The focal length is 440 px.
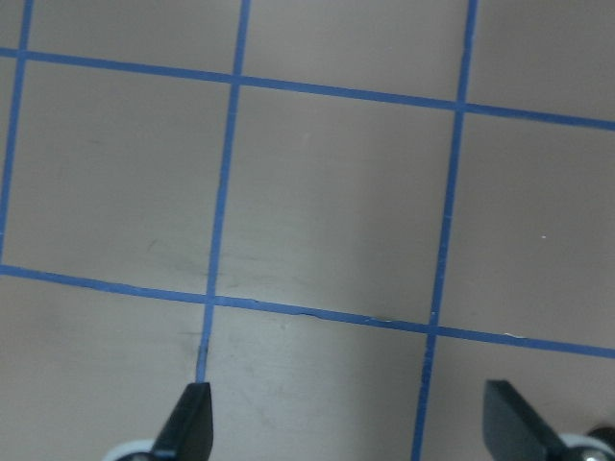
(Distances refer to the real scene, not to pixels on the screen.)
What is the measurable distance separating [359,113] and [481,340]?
27.6 cm

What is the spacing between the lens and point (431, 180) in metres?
0.472

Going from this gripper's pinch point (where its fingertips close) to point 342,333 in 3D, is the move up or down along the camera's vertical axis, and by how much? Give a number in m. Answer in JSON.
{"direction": "down", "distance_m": 0.057}

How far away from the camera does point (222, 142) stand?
49.6cm

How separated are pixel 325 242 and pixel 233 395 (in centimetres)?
20.6

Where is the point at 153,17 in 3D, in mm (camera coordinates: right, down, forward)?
(-178, -238, 498)

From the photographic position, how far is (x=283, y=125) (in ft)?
1.598

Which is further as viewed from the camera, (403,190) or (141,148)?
(141,148)

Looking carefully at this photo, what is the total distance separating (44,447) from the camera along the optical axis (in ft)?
1.772

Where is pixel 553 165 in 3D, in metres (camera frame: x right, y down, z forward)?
(0.249, -0.066, 0.458)

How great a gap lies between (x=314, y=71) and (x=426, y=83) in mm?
119

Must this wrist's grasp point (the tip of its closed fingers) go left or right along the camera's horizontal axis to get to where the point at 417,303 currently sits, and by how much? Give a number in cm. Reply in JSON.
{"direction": "right", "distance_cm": 10.3}

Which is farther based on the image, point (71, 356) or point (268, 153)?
point (71, 356)

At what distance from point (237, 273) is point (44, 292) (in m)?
0.239

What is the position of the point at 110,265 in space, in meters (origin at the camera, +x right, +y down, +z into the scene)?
(-0.235, 0.042, 0.519)

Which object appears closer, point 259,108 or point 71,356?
point 259,108

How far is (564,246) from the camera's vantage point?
46.1 cm

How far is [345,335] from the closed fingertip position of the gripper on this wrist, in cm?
33.7

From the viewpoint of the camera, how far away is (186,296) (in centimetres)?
50.9

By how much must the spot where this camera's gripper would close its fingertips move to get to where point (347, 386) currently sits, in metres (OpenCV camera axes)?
(0.028, 0.116, 0.334)

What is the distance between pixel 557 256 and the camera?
0.462 meters

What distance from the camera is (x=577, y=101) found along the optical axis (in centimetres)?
45.2

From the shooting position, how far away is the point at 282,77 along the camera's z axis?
1.590 feet

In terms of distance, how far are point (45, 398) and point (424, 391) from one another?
0.449 m

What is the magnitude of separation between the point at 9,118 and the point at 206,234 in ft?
0.901
